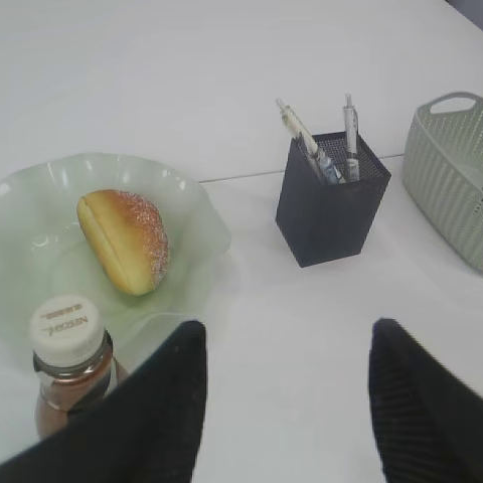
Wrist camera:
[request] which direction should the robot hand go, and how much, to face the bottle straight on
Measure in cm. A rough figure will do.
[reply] Left: 10 centimeters and down: 8 centimeters
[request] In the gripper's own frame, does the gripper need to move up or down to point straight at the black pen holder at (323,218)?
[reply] Down
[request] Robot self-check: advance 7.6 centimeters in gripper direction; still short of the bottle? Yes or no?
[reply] Yes
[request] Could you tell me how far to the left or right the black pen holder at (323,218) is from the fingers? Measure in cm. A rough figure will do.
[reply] Right: 3 centimeters
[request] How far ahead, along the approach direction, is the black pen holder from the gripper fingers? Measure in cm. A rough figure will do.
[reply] 32 centimeters
